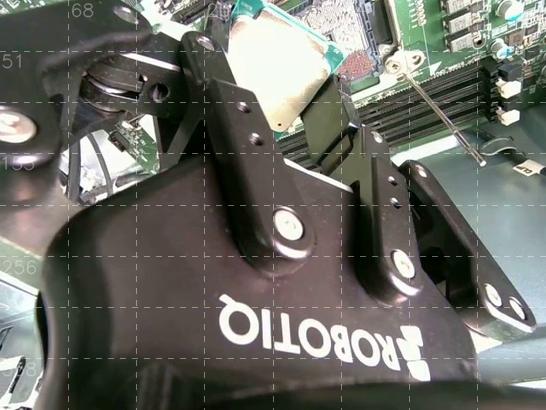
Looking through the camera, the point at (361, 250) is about 86 millimetres away.
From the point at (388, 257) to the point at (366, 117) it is 151 millimetres.
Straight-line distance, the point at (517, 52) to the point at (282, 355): 209 millimetres.
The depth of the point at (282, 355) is 60 millimetres.
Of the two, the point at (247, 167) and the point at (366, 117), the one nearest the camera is the point at (247, 167).
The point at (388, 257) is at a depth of 79 millimetres.
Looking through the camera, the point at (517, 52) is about 181 millimetres away.
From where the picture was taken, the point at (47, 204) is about 62 millimetres away.
